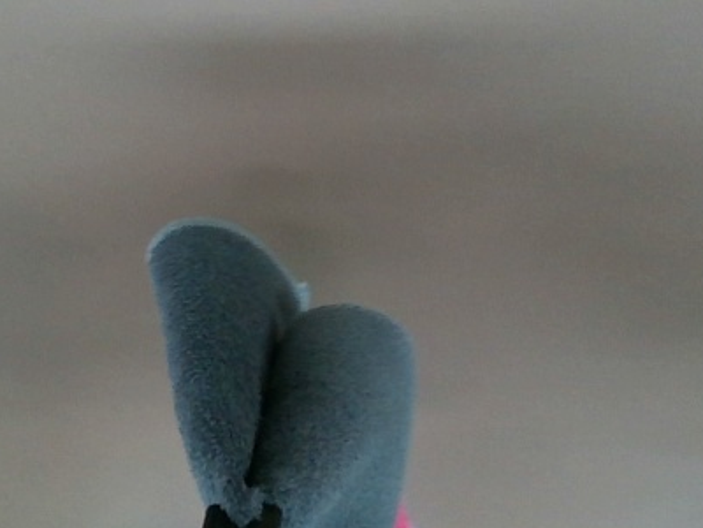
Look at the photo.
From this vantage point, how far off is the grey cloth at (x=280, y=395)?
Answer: Approx. 18.1 cm.
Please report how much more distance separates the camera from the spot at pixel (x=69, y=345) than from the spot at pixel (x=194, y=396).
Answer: Approx. 26.6 cm.
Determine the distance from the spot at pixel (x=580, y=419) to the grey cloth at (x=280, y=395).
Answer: Approx. 38.0 cm.
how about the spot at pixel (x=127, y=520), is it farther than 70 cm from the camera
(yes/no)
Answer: No.
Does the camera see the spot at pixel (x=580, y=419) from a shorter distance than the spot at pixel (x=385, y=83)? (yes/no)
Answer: No.
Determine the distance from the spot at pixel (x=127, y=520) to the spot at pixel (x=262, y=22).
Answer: Approx. 37.9 cm.
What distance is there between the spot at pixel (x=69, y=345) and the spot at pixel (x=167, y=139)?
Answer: Approx. 15.9 cm.
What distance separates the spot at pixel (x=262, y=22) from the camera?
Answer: Approx. 36.0 cm.
